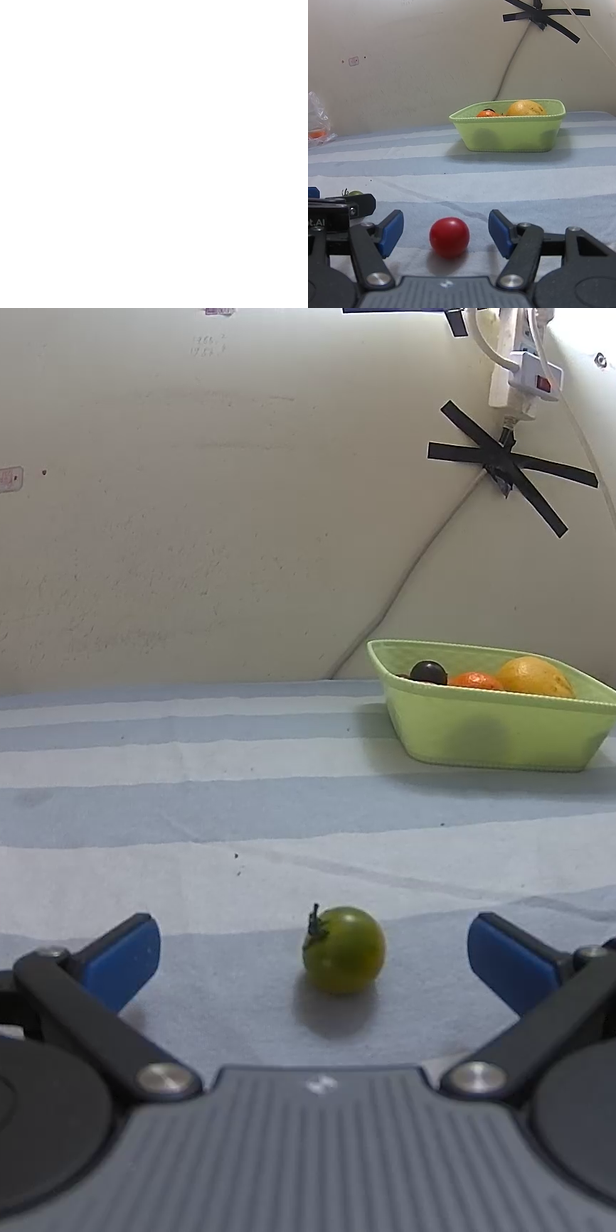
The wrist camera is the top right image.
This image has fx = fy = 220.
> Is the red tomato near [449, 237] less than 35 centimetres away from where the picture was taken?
Yes
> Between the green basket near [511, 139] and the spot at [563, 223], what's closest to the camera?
The spot at [563, 223]
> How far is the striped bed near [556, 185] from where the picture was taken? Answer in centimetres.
~21.7 centimetres
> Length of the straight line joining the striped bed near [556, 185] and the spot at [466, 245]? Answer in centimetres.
~12.0 centimetres
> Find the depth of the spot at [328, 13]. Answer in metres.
~0.489 metres
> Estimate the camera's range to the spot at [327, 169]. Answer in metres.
~0.353 metres
